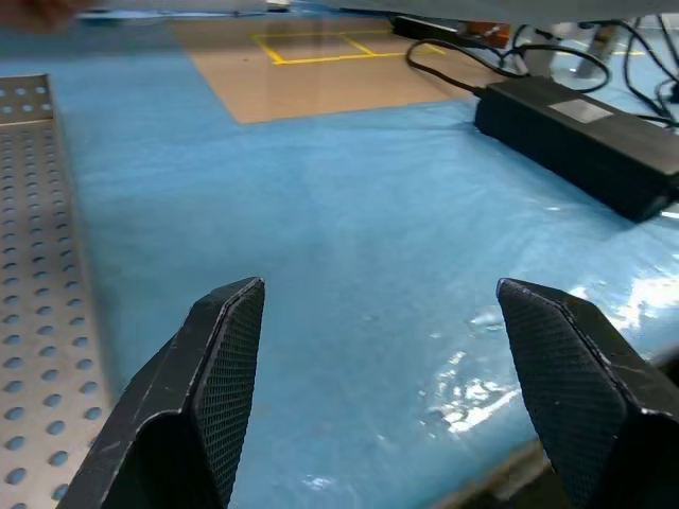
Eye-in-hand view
| depth at point <260, 146> | 365 mm |
| point <255, 310> camera range | 96 mm |
| closer to camera (point <308, 393> vs point <231, 370>) | point <231, 370> |
| point <29, 278> camera range | 234 mm |
| which nearer point <291, 423> or point <630, 215> | point <291, 423> |
| point <260, 146>–point <255, 310> distance | 294 mm |
